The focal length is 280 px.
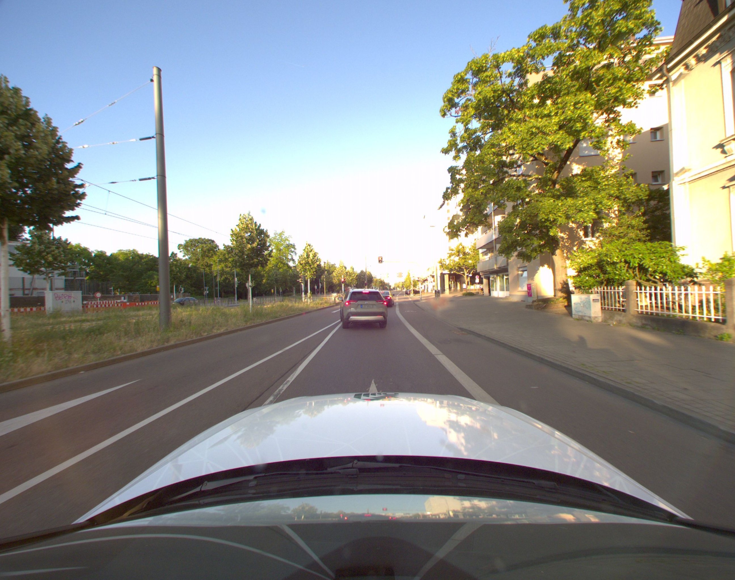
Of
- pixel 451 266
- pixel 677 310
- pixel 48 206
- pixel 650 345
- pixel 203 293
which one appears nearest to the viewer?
pixel 650 345

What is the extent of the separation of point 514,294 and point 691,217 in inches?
521

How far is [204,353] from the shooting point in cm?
703

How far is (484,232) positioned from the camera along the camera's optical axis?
35.4m

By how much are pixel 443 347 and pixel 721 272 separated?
23.1ft

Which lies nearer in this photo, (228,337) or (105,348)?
(105,348)

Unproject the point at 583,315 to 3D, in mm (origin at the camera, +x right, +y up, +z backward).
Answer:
(7831, -1007, -10219)

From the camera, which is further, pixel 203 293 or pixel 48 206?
pixel 203 293

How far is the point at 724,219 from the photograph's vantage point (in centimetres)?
909

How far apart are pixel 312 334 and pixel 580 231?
60.6 ft

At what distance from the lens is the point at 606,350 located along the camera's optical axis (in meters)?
5.92

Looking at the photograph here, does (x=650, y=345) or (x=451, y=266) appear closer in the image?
(x=650, y=345)

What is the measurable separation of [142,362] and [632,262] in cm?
1340

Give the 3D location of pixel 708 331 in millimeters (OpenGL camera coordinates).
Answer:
(7656, -967, -6264)

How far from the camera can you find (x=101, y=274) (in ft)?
215

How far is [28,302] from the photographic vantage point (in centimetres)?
2834

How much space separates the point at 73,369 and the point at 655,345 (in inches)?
469

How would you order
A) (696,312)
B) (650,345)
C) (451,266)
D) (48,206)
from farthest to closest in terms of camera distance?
(451,266)
(696,312)
(48,206)
(650,345)

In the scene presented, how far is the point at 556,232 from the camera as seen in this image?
49.6 feet

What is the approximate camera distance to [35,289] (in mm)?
34198

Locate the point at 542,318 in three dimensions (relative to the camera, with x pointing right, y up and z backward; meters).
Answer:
(7.22, -1.26, -11.72)

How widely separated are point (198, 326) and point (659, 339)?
14073mm

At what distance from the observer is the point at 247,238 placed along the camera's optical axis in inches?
603
